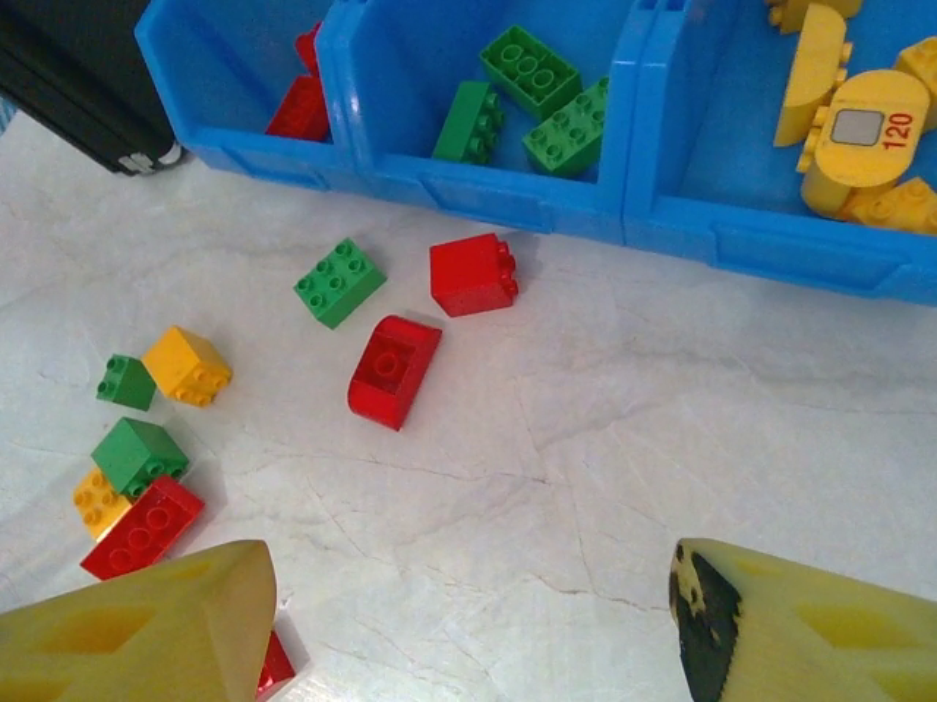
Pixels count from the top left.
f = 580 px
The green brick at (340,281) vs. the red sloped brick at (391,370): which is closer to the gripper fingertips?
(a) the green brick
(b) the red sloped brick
b
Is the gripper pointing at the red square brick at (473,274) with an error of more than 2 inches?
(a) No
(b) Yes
a
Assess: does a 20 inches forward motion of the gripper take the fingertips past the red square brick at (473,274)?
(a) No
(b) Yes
b
